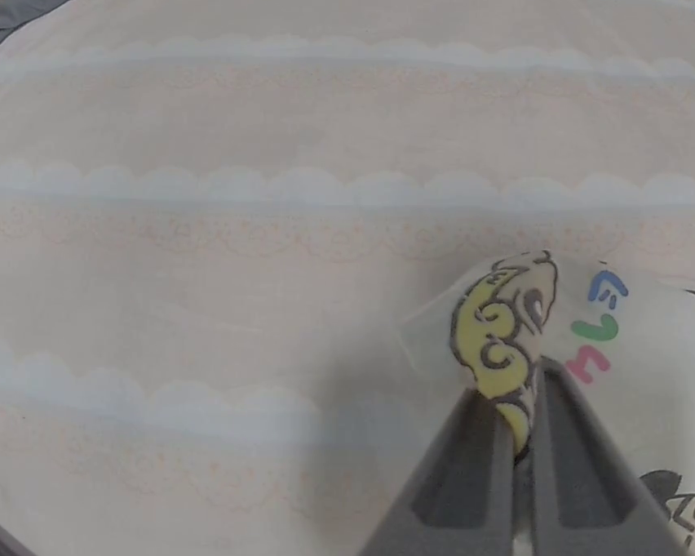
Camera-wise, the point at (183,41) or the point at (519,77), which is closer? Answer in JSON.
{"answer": "point at (519,77)"}
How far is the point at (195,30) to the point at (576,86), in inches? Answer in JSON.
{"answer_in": 7.8}
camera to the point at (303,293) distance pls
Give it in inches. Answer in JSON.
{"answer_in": 5.8}
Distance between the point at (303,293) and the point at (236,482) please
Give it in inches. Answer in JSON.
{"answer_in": 2.4}
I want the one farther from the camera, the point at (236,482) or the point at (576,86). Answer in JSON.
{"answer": "point at (576,86)"}
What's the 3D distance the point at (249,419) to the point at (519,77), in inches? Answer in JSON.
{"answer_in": 6.7}
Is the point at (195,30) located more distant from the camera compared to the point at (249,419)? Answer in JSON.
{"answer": true}
